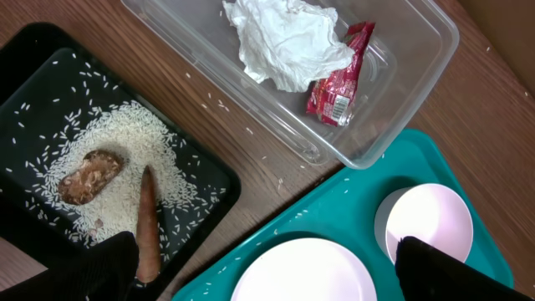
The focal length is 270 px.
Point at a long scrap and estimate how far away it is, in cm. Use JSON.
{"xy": [148, 221], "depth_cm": 29.4}
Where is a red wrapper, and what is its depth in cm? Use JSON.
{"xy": [339, 79], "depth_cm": 33.1}
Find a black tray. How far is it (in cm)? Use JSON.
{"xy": [34, 50], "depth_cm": 28.5}
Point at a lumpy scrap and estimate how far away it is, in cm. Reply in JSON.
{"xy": [90, 175], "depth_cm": 27.9}
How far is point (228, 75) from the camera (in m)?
0.33
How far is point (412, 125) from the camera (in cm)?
38.1
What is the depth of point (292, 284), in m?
0.34
